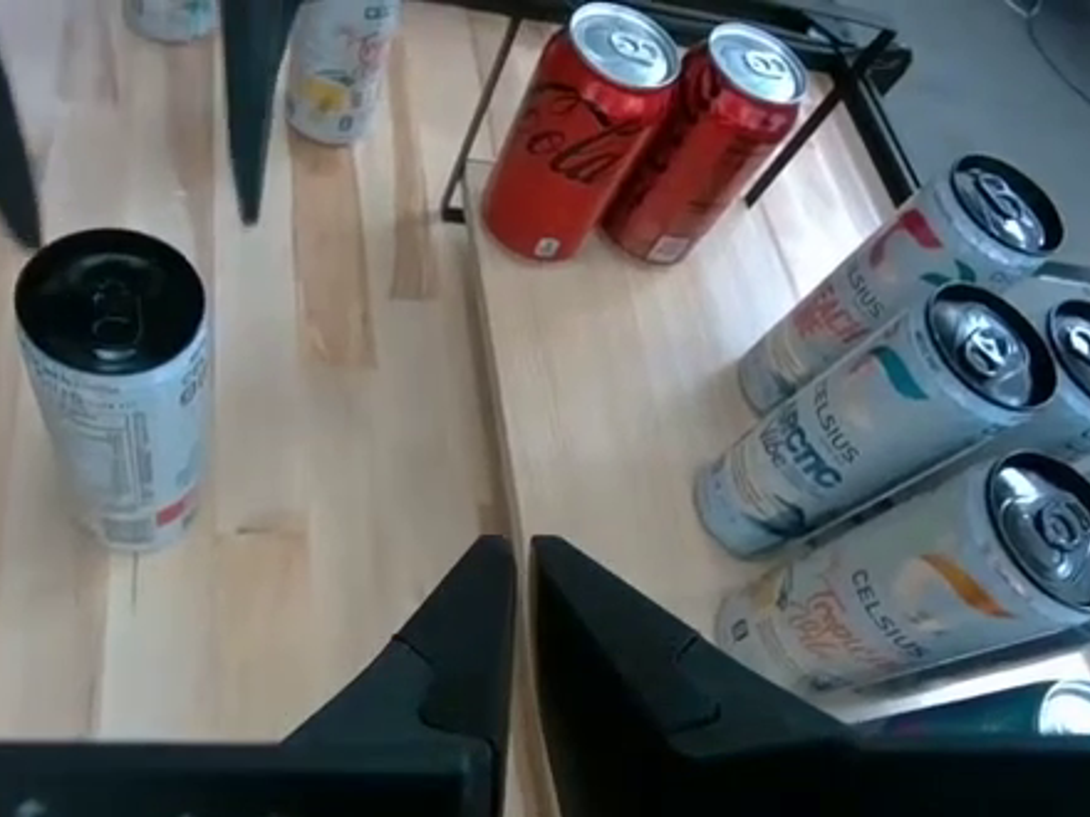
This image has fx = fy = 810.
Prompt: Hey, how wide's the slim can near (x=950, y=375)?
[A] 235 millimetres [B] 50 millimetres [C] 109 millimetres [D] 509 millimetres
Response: B

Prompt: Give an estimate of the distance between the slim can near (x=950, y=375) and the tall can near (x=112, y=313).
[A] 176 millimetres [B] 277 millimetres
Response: B

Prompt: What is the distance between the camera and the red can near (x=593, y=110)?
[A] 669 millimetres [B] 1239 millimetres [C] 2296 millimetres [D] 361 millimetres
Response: D

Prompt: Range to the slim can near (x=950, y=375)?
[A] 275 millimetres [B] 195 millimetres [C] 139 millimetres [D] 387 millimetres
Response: A

